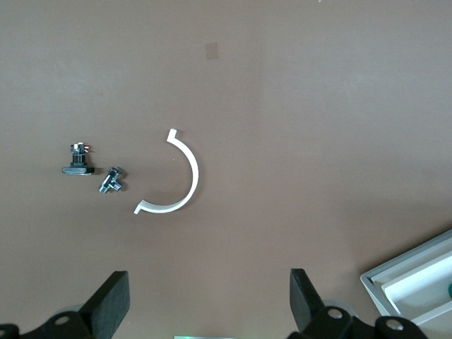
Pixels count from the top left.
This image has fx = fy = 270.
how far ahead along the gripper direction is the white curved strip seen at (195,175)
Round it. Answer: About 16 inches.
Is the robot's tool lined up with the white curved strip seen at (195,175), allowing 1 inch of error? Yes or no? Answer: No.
